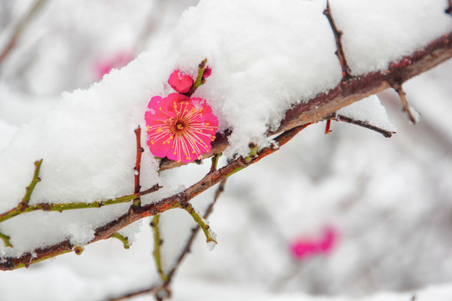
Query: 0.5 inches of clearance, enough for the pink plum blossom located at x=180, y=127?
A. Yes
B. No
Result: B.
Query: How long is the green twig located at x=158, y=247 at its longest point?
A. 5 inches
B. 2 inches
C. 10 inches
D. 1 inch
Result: D.
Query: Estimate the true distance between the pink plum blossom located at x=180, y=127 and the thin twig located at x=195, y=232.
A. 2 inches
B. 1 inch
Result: A.
